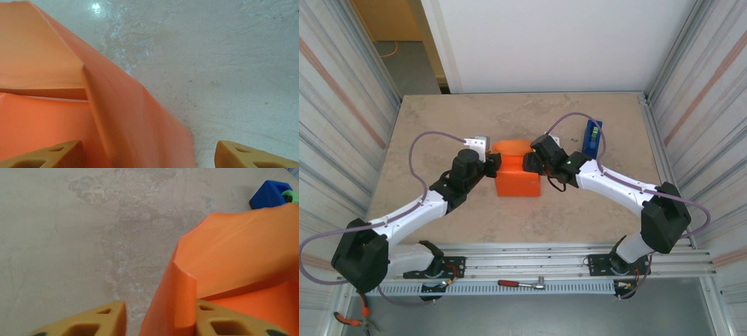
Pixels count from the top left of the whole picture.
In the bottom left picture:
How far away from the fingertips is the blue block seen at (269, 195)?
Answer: 425 mm
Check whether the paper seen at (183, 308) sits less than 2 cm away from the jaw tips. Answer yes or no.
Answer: no
